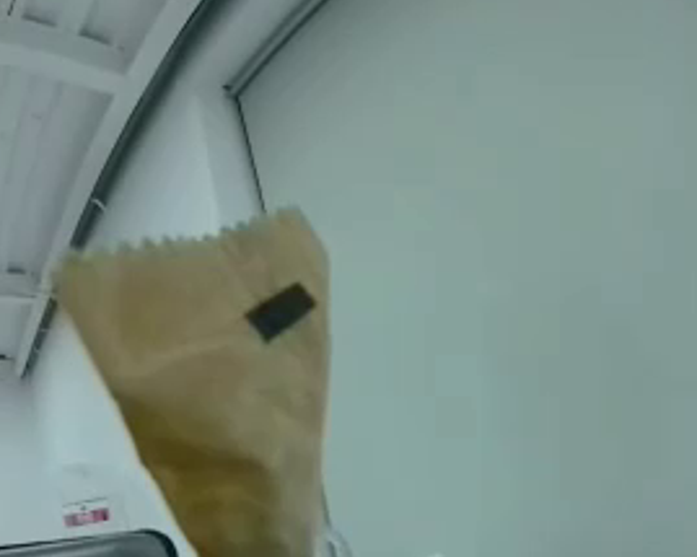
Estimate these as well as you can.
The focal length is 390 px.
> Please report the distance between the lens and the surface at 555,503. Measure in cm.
55.9 cm
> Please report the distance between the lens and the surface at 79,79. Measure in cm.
130.4 cm
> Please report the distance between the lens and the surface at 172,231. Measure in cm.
126.9 cm
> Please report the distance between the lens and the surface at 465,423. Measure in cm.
70.0 cm
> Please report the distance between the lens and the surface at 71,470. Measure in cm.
122.2 cm
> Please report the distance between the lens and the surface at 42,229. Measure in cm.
205.7 cm
